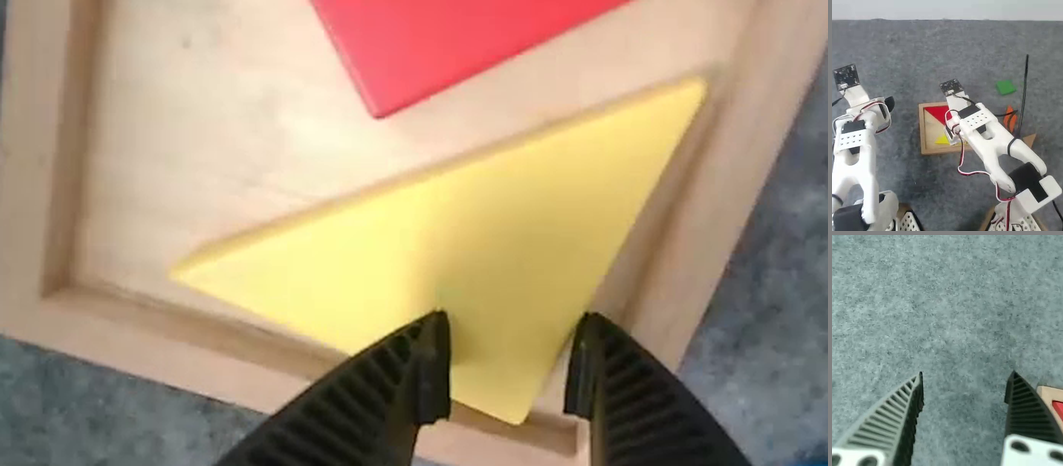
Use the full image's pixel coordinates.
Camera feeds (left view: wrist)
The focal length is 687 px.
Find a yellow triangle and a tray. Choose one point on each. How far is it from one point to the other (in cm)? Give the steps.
Yellow triangle: pixel (483, 243), depth ≈ 12.2 cm
Tray: pixel (31, 89), depth ≈ 11.9 cm
Difference across the image ≈ 8.2 cm
Depth difference = 12.2 - 11.9 = 0.3 cm
Straight-line distance = √(difference across the image² + depth difference²) = √(8.2² + 0.3²) = 8.2 cm
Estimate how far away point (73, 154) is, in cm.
12.2
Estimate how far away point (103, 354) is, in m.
0.132
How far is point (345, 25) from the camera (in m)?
0.110
